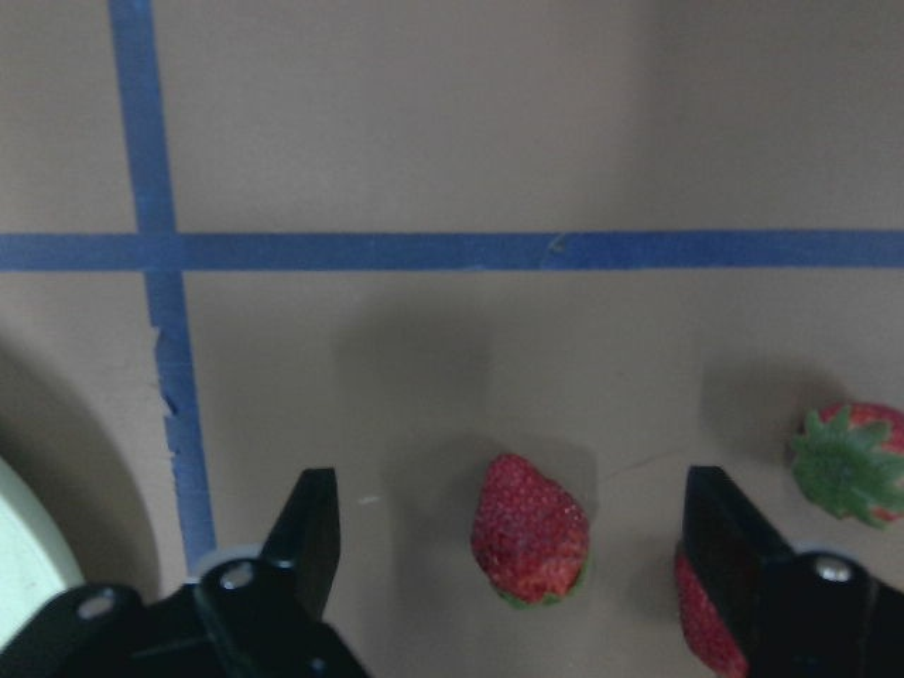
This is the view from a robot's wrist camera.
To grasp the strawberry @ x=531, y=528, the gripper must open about 1.3 in.
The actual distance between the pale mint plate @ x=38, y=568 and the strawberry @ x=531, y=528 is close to 5.2 in.
